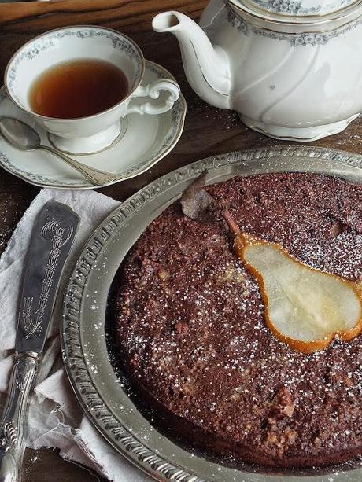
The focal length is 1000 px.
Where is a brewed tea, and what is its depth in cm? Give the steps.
Position in the image: (78, 89)
Opposite edges: (29, 98), (126, 79)
Span in pixels = √((126 − 29)² + (98 − 79)²) = 99 px
Physical span ≈ 7.2 cm
Depth = focal length × physical span / span in pixels = 1000 × 7.2 / 99 = 72.7 cm
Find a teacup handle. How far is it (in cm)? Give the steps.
Position in the image: (155, 97)
Opposite edges: (127, 109), (179, 87)
Span in pixels = √((179 − 127)² + (109 − 87)²) = 56 px
Physical span ≈ 4.1 cm
Depth = focal length × physical span / span in pixels = 1000 × 4.1 / 56 = 73.2 cm
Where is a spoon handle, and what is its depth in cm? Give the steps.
Position in the image: (83, 168)
Opposite edges: (42, 146), (110, 182)
Span in pixels = √((110 − 42)² + (182 − 146)²) = 77 px
Physical span ≈ 5.4 cm
Depth = focal length × physical span / span in pixels = 1000 × 5.4 / 77 = 70.1 cm
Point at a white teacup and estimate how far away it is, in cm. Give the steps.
Position in the image: (86, 49)
Opposite edges: (8, 64), (171, 104)
Span in pixels = √((171 − 8)² + (104 − 64)²) = 168 px
Physical span ≈ 12.3 cm
Depth = focal length × physical span / span in pixels = 1000 × 12.3 / 168 = 73.2 cm
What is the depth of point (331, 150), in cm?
71.2
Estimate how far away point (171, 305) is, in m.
0.636
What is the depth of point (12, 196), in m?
0.719
